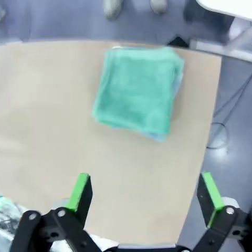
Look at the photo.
How much distance separates the camera from the mint green towel located at 139,92 (m)? Return JSON.
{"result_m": 0.387}
distance camera the spot at 6,119
(in m) Return JSON.
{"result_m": 0.568}
For the spot at 27,172 and the spot at 5,42, whose distance to the camera is larger? Return JSON.
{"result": "spot at 5,42"}
Which one is more distant from the lens: the spot at 132,161 or the spot at 196,56? Return JSON.
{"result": "spot at 132,161"}
Estimate the distance from the camera to the spot at 192,16. (in m) Return JSON.
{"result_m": 1.037}
Range to the spot at 242,106 (m)? Return JSON.
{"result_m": 1.173}
